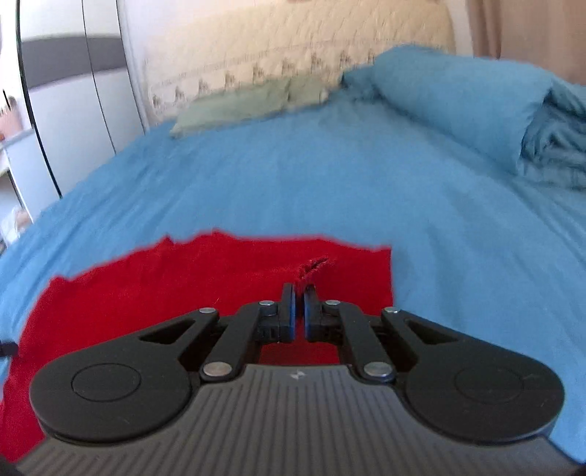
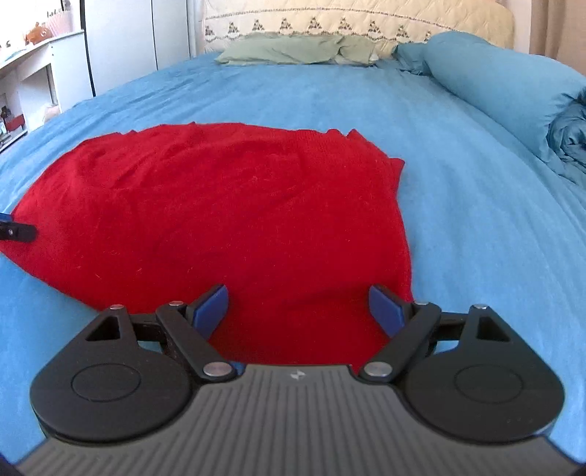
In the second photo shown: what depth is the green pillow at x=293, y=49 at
92.2 cm.
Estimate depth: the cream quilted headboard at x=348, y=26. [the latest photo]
106.0 cm.
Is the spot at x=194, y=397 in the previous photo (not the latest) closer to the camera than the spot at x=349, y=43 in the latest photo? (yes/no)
Yes.
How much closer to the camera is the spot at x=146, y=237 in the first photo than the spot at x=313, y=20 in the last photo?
70.1 cm.
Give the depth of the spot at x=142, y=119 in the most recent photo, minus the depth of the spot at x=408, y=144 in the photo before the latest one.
-8.0 cm.
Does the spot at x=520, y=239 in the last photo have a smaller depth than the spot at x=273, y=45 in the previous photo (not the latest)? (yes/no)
Yes.
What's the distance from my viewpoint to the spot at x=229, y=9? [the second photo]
111.3 cm.
